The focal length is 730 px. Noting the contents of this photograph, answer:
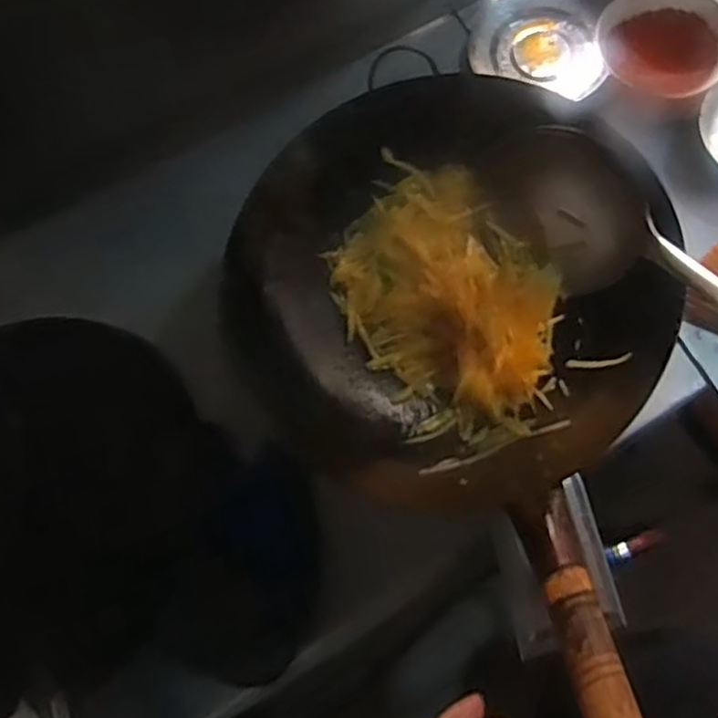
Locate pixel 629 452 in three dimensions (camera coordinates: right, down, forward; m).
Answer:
(0.484, 0.162, 1.284)

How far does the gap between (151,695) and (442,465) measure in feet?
1.220

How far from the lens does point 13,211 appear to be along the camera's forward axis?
0.816 metres

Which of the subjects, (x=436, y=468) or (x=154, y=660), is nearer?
(x=436, y=468)

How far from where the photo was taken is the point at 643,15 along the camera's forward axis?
0.762 m

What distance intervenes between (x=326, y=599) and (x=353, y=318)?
35.8 centimetres

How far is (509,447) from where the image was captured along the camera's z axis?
56.2 centimetres

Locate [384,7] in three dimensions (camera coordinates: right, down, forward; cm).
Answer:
(3.1, -45.3, 88.0)

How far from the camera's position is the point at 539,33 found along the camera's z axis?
0.847 metres

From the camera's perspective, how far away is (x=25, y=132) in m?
0.792

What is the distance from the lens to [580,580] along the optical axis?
1.538ft

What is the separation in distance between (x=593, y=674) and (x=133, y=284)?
2.176ft

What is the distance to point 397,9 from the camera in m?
0.887

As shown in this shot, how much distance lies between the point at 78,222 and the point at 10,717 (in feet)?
1.471

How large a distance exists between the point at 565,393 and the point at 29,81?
61.4 cm

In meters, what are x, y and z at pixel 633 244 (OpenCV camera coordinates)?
(0.181, -0.074, 0.450)

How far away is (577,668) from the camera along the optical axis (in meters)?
0.442

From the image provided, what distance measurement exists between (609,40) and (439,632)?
1.066 metres

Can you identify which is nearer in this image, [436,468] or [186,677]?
[436,468]

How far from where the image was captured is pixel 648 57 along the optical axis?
77.6 centimetres
